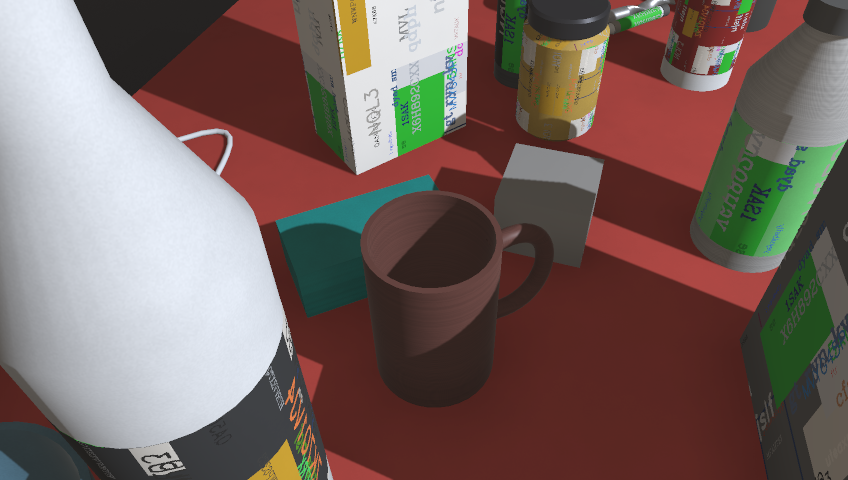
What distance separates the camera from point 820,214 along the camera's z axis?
0.295 metres

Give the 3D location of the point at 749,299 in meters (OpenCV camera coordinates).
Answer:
(0.196, 0.036, 0.401)

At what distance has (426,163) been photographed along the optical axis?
0.497 meters

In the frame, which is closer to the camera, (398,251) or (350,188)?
(398,251)

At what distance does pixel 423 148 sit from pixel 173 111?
0.705 ft

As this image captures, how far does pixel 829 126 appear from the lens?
13.16 inches

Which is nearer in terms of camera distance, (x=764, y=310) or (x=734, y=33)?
(x=764, y=310)

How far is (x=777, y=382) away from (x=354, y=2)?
31.0 centimetres

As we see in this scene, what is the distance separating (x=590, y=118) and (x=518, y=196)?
0.137 metres

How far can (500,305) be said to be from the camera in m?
0.368

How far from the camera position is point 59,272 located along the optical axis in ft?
0.482

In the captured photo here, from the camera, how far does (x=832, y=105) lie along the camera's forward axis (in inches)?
12.96

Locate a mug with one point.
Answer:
(449,322)

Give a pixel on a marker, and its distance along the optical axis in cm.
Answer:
(639, 18), 61.9 cm

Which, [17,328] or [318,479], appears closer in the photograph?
[17,328]

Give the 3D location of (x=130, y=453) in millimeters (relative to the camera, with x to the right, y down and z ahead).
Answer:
(-82, 59, 185)

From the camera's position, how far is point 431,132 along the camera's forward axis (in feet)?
1.667

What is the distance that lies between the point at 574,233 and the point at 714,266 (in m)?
0.096

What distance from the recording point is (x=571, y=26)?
0.438 m
